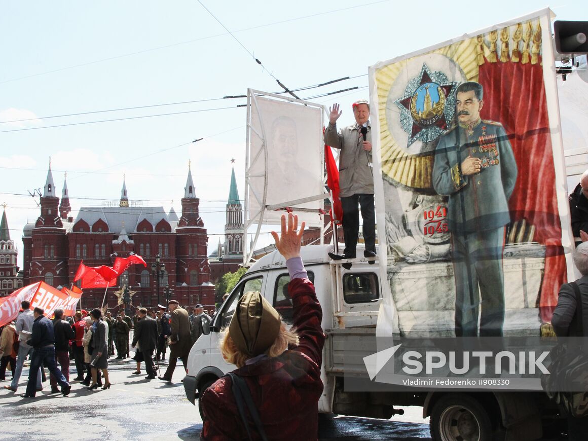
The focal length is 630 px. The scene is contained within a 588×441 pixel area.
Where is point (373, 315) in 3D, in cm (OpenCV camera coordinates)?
(91, 109, 718)

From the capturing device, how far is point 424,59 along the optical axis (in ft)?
19.2

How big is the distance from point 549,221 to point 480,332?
1.09m

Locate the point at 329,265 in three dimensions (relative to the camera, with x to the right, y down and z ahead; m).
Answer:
(0.41, 0.52, 7.26)

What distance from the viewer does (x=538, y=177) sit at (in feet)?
16.7

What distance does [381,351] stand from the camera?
6.00m

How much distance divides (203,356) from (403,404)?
9.98ft

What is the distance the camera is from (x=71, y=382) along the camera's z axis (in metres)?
15.4

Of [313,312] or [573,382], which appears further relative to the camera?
[573,382]

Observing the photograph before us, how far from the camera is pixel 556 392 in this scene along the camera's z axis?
14.8 feet

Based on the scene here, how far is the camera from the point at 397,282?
5951 millimetres

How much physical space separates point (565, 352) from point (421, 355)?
153 cm

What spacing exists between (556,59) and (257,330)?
168 inches

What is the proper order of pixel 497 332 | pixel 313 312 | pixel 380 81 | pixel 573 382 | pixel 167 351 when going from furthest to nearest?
pixel 167 351
pixel 380 81
pixel 497 332
pixel 573 382
pixel 313 312

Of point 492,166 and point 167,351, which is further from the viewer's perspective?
point 167,351

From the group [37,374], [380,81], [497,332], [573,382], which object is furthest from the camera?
[37,374]

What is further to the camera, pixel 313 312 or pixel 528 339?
pixel 528 339

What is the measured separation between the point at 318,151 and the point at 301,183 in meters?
0.67

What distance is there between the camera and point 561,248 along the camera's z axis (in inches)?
196

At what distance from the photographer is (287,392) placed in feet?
8.21

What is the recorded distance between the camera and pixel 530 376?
5.07 meters

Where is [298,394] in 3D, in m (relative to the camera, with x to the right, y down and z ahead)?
(0.02, 0.70, 2.54)

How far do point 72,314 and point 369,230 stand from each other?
17826 millimetres
